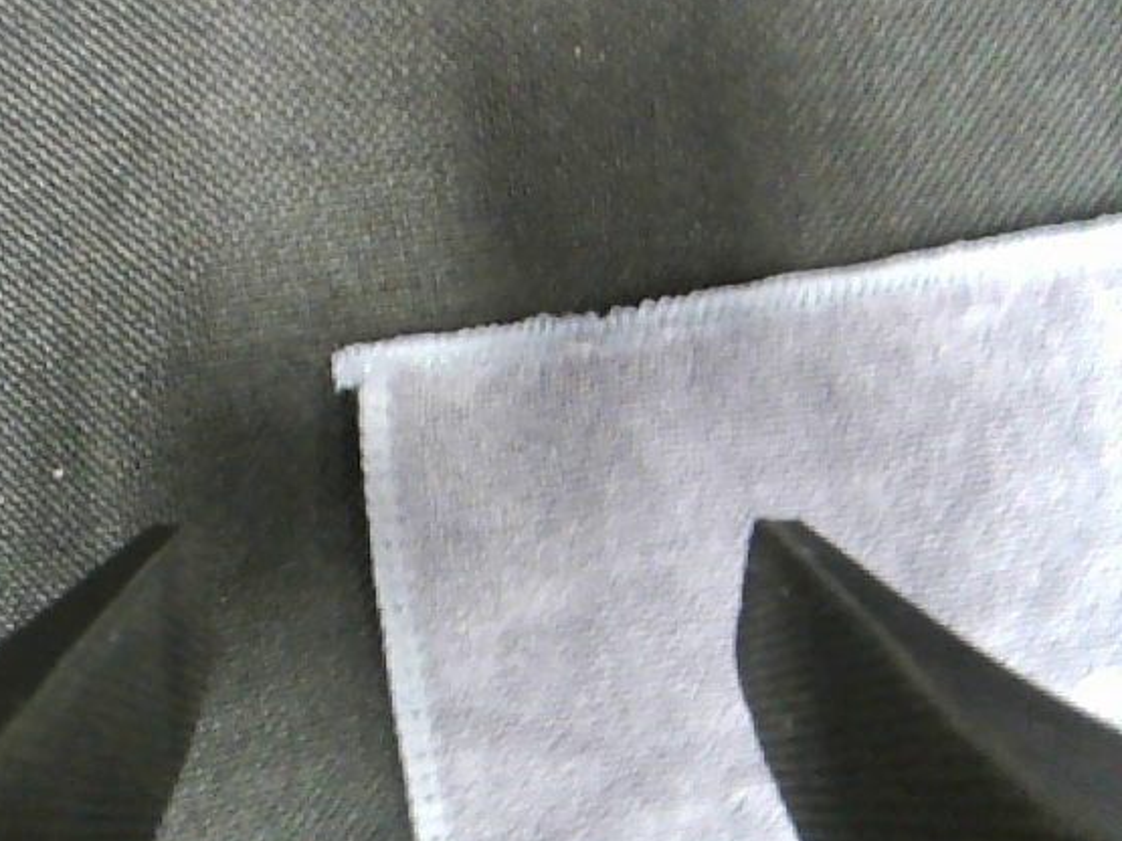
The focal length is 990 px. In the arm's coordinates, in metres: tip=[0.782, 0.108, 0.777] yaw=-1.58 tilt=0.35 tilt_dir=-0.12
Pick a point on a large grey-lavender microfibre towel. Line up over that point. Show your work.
Large grey-lavender microfibre towel: pixel (571, 472)
Going straight down, the gripper lands at: (457, 530)
Offset right in the image ≈ 0.018 m
Offset up in the image ≈ 0.009 m
Image right, in the arm's axes = (cos(yaw), sin(yaw)) = (cos(-1.58), sin(-1.58)) = (-0.009, -1.000)
Image up, in the arm's axes = (-sin(yaw), cos(yaw)) = (1.000, -0.009)
Move = offset right × image right + offset up × image up = 0.018 × (-0.009, -1.000) + 0.009 × (1.000, -0.009) = (0.009, -0.018) m
Goal = tip + move = (0.782, 0.108) + (0.009, -0.018) = (0.791, 0.090) m
Distance to move = √(0.009² + (-0.018)²) = 0.02012 m
Lined up before moving (within 0.02 m)? 0.02012 ≥ 0.02, so no
